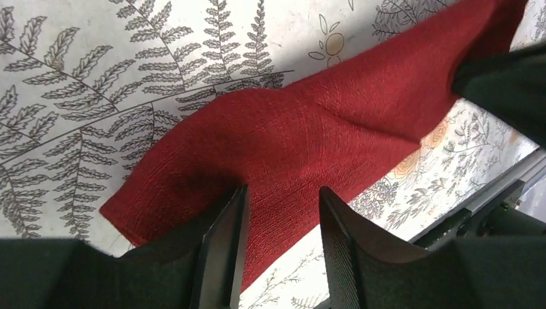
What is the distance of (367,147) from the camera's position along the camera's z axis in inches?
7.16

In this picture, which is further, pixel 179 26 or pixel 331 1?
pixel 331 1

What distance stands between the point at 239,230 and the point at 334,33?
0.104 m

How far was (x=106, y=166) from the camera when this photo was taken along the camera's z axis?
0.117 m

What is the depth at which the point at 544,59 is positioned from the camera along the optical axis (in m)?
0.176

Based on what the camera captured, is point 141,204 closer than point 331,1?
Yes

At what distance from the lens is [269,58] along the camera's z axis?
0.459 ft

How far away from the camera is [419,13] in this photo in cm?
19.0

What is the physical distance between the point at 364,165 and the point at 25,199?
15.9 cm

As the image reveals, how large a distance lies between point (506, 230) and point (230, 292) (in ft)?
1.515

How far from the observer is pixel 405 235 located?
0.307 m

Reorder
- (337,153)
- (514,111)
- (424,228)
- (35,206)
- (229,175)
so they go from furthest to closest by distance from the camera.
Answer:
1. (424,228)
2. (514,111)
3. (337,153)
4. (229,175)
5. (35,206)

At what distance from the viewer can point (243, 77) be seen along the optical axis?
136mm

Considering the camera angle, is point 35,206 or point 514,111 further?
point 514,111

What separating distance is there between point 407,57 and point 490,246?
0.156 metres

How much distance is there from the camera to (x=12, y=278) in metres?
0.033

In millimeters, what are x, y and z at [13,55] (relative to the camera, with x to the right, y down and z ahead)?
(-71, -27, 91)

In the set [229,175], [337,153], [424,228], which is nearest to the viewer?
[229,175]

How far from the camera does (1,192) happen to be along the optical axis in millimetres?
102

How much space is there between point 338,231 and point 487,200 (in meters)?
0.431

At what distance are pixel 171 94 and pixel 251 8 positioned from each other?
4.6 centimetres

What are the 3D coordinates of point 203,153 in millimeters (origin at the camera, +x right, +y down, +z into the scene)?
(-26, 0, 126)

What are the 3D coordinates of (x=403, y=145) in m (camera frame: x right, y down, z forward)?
(0.085, -0.006, 0.208)
